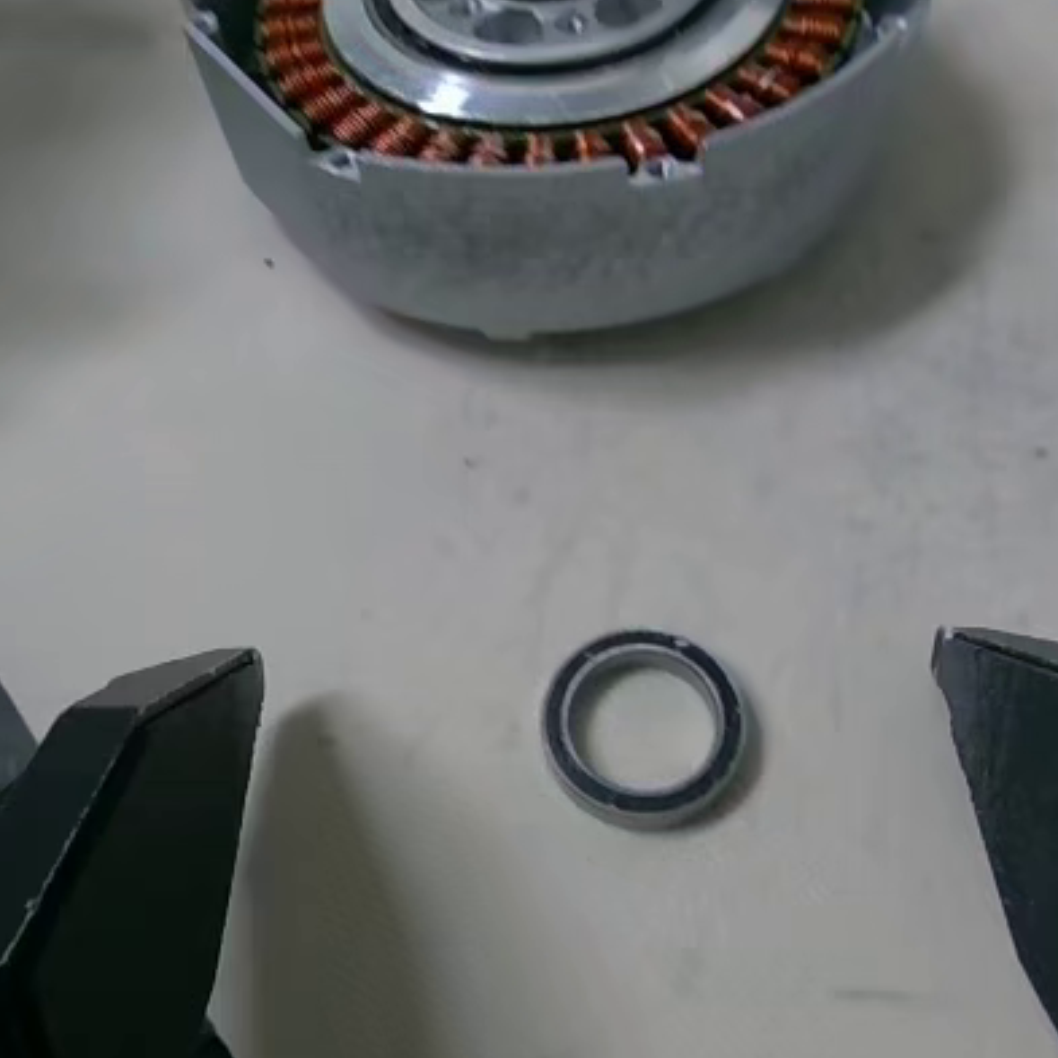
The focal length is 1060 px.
The z-distance from the camera to the round silvery metal assembly at (636, 808) is 0.103 meters.
The width across the round silvery metal assembly at (636, 808) works out to 0.021 meters.
